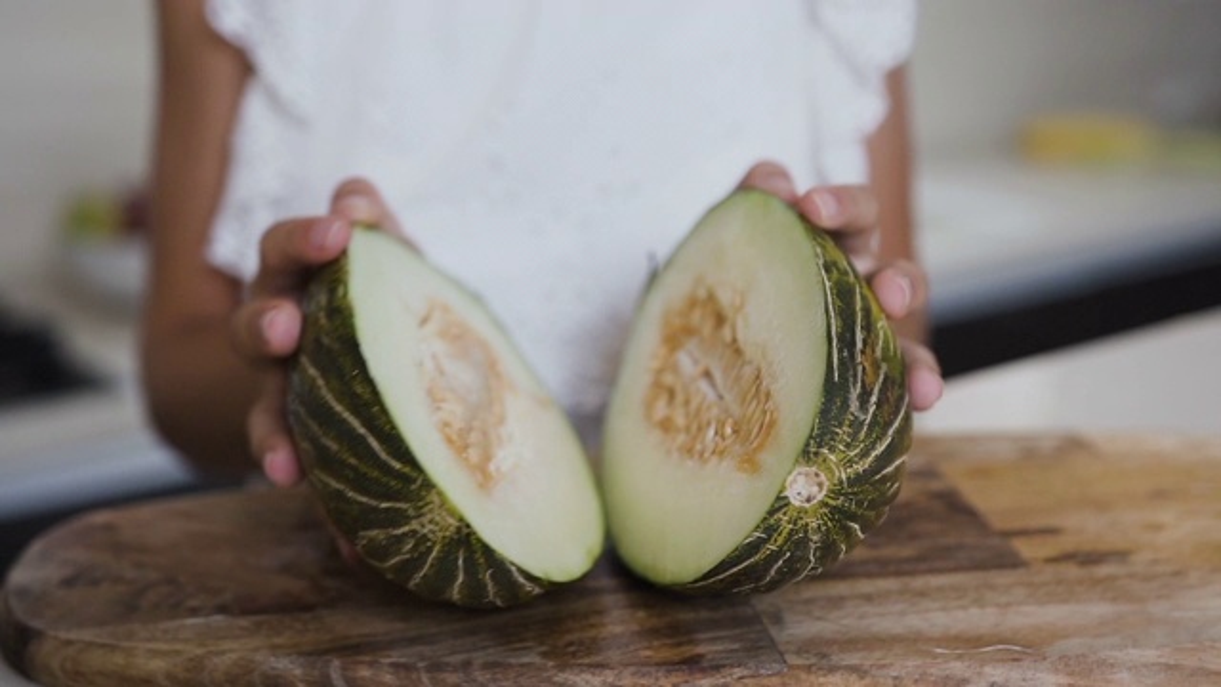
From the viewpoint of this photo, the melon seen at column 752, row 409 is 93 cm away.
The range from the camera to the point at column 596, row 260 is 119 cm.
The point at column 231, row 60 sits 119 cm from the camera.
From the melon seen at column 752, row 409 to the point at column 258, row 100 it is 37 cm.
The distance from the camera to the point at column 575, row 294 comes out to 119 cm.
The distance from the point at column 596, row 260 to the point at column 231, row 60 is 20 cm.
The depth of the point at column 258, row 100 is 119 cm.
